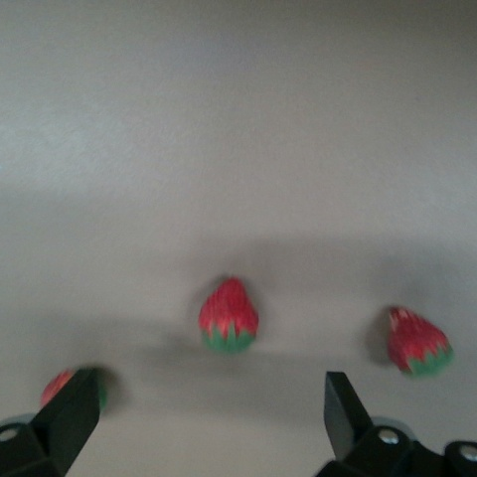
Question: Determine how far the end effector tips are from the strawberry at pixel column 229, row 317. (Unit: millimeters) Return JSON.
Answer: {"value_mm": 36}

